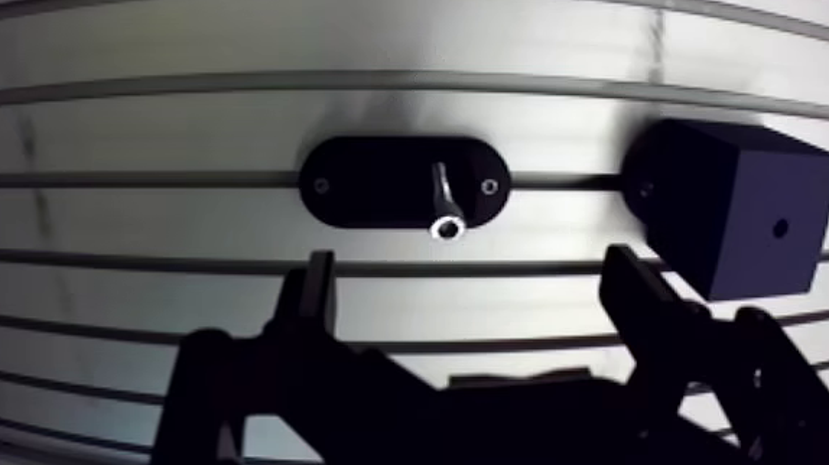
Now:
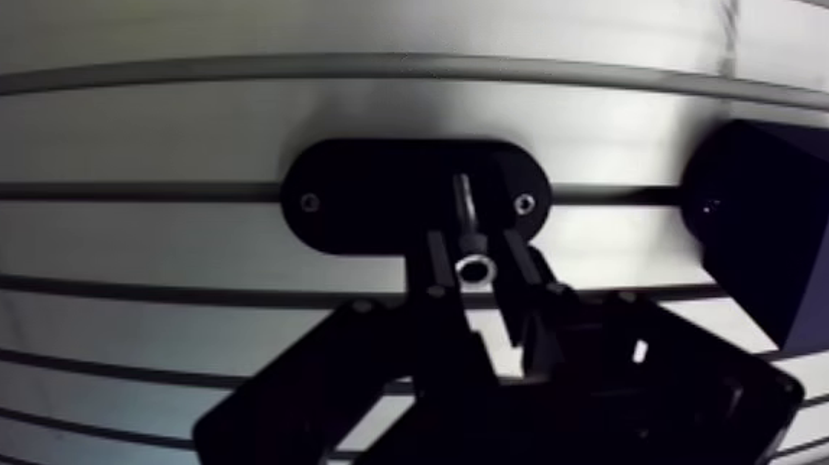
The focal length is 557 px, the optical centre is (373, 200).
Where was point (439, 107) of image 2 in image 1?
[422, 112]
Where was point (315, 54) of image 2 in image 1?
[325, 71]
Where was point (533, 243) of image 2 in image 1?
[498, 219]
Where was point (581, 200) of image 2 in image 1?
[537, 186]
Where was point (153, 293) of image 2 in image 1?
[190, 266]
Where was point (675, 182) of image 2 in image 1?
[615, 171]
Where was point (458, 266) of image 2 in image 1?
[434, 225]
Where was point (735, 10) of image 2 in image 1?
[661, 30]
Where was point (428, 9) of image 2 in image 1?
[411, 36]
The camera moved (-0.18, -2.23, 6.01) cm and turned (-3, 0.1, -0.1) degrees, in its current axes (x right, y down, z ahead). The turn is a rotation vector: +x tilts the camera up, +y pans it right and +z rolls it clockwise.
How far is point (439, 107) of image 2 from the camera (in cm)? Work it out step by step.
Same point in image 1: (422, 112)
Lens distortion: small
With the camera's turn undone = (422, 112) rotated by (3, -0.1, 0.1) degrees = (422, 82)
Disparity in y = 82 - 107 = -25 px
Pixels from centre = 82 - 200 = -118 px
Depth = (focal length * move down - pixels from centre * move ahead) / disparity = (557 * (-2.23) - (-118) * 6.01) / (-25) = (-1242.11 - (-709.18)) / (-25) = -532.93 / (-25) = 21.3 cm
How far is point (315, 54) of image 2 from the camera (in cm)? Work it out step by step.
Same point in image 1: (325, 71)
Lens distortion: small
With the camera's turn undone = (325, 71) rotated by (3, -0.1, 0.1) degrees = (324, 40)
Disparity in y = 40 - 54 = -14 px
Pixels from centre = 40 - 200 = -160 px
Depth = (focal length * move down - pixels from centre * move ahead) / disparity = (557 * (-2.23) - (-160) * 6.01) / (-14) = (-1242.11 - (-961.6)) / (-14) = -280.51 / (-14) = 20.0 cm
